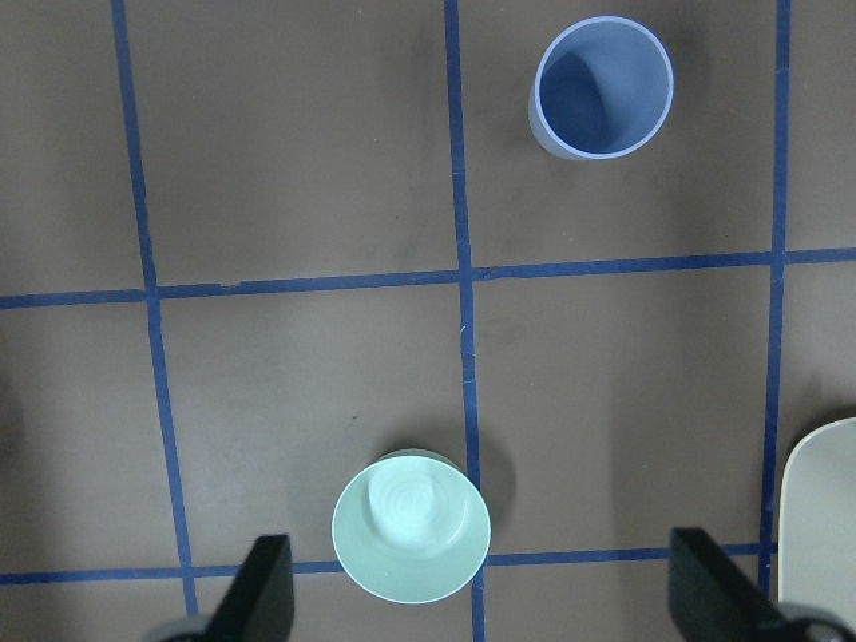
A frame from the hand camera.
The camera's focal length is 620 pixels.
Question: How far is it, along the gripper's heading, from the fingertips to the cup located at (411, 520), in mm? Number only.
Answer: 336

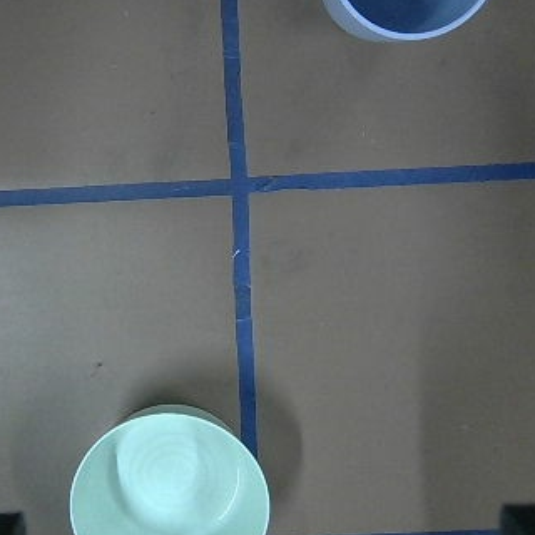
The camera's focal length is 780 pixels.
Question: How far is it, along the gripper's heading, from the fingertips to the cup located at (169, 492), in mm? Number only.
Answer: 333

